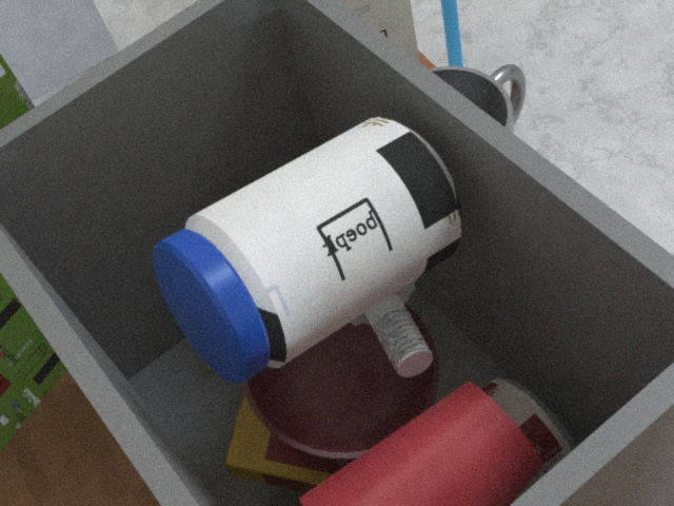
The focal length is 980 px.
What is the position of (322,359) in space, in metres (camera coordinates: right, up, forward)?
(-0.008, -0.058, 0.531)

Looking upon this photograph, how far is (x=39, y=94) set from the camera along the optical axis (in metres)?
2.108

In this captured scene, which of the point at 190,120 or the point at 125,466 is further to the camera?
the point at 125,466

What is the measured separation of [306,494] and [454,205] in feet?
0.476

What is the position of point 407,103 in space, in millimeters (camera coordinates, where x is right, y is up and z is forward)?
(32, 69, 450)

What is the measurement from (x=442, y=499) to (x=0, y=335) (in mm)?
300

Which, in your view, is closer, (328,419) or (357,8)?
(328,419)

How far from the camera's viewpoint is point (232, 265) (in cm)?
39.0

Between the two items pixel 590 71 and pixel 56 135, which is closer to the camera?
pixel 56 135

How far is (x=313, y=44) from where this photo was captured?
0.504 metres

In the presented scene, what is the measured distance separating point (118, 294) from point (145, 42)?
0.530 feet

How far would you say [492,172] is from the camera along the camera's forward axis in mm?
420

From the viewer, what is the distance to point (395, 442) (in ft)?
1.423

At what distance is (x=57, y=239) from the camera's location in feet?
1.685

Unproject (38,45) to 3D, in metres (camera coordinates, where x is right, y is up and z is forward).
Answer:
(-0.620, 0.430, 2.026)

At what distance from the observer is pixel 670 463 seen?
1.267 ft

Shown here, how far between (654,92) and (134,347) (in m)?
1.451

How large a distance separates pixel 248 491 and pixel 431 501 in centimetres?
18.7

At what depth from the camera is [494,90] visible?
60.2 centimetres

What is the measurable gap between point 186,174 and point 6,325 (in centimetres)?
14.6

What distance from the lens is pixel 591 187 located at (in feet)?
5.669

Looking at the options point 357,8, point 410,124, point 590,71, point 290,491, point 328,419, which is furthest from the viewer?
point 590,71

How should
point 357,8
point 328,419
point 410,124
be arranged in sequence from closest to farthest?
point 410,124 < point 328,419 < point 357,8
